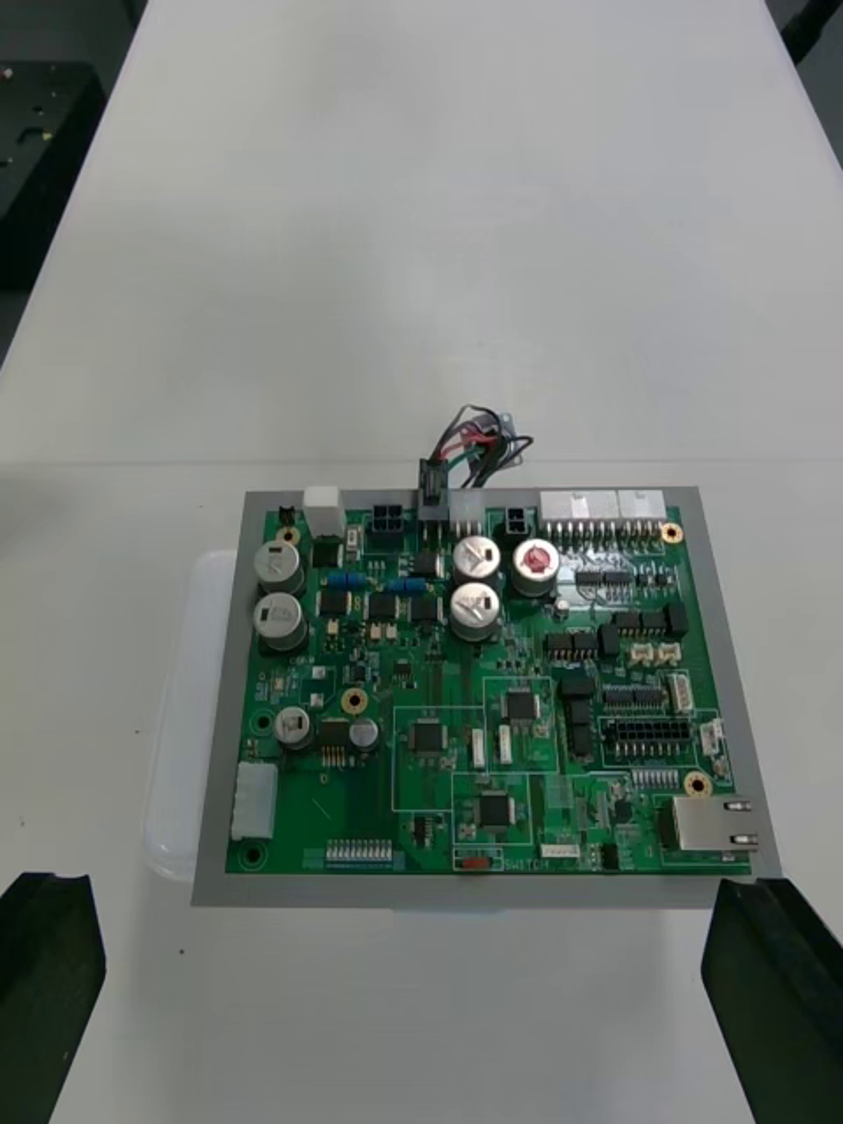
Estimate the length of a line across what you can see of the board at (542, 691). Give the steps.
True size: about 17.3 cm
Endpoints: (244, 691), (715, 691)
Size in pixels = 715 - 244 = 471 px
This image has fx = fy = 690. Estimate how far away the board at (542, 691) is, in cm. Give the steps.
Depth = focal length * true size / size in pixels = 690 * 17.3 / 471 = 25.3 cm
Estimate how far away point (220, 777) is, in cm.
24.3
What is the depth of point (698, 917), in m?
0.338
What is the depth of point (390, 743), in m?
0.247
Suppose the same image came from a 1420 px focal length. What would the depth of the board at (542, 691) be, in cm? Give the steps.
Depth = focal length * true size / size in pixels = 1420 * 17.3 / 471 = 52.2 cm
